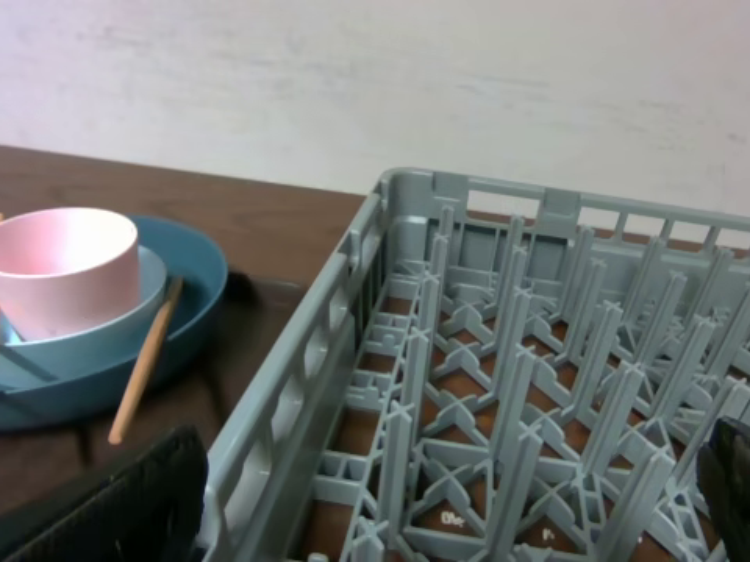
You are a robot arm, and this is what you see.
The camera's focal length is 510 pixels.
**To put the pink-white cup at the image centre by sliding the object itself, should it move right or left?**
Right

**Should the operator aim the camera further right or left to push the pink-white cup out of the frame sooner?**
Right

